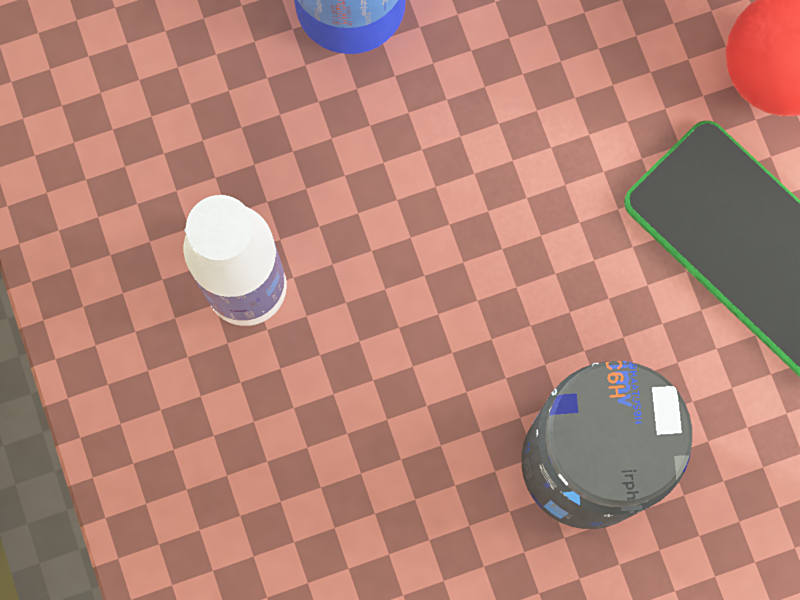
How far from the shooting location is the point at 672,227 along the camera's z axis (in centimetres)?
87.3

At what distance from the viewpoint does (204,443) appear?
859 millimetres

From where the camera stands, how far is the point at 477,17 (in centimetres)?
90.4

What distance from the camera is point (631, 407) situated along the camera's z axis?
2.387 ft

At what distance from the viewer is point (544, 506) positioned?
828mm

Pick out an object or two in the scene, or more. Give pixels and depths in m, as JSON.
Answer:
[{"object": "jar", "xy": [607, 445], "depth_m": 0.724}]

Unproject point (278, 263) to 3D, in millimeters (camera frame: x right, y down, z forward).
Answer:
(-60, -18, 818)

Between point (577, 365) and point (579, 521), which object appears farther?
point (577, 365)

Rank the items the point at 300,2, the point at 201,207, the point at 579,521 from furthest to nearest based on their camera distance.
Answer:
the point at 300,2 > the point at 579,521 > the point at 201,207

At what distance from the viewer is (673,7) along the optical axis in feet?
2.969

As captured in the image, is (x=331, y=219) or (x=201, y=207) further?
(x=331, y=219)

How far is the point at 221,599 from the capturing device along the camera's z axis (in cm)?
84.4

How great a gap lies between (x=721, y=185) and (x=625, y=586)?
215 millimetres

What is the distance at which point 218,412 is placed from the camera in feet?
2.829

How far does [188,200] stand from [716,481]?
1.024 feet

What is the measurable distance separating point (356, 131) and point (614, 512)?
0.877ft

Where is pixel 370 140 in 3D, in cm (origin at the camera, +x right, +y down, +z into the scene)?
(-1.6, -8.5, 89.1)

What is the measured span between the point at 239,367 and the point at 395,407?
0.084 m
